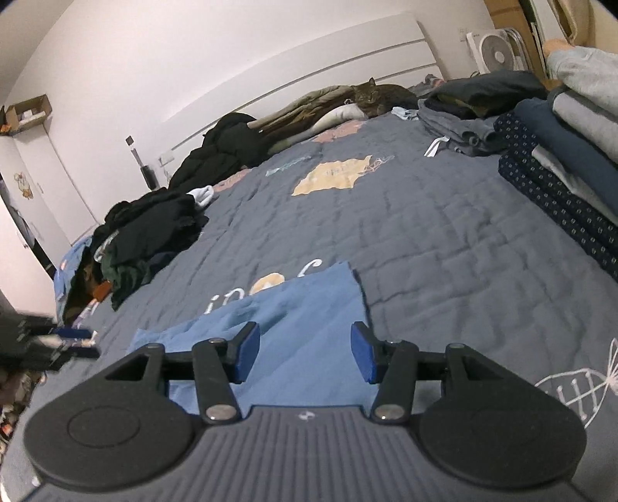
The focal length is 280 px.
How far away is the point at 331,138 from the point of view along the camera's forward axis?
1.05 metres

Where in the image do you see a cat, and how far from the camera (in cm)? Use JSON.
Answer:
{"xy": [367, 94], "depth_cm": 112.0}

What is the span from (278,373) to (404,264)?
0.18 metres

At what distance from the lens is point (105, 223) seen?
2.460 ft

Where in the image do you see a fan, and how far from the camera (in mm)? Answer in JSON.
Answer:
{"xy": [494, 51], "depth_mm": 949}

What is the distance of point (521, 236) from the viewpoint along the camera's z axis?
0.827ft

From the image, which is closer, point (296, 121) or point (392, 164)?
point (392, 164)

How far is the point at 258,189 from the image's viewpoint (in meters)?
0.89

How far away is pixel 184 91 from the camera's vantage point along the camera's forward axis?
145.0cm

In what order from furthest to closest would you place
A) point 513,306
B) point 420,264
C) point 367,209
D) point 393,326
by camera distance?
point 367,209 → point 420,264 → point 393,326 → point 513,306

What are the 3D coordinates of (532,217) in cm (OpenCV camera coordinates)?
(26.6, -5.0, 26.0)

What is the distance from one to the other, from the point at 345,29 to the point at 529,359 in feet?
5.52

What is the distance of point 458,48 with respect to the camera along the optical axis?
1.19 m

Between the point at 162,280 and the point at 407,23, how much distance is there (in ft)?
5.64

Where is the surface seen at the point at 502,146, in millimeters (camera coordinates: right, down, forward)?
(356, -207, 403)

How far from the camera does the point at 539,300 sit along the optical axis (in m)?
0.19

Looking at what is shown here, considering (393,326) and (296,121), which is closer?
(393,326)

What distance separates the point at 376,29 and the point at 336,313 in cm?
162.4

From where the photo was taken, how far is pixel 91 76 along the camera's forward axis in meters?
1.33
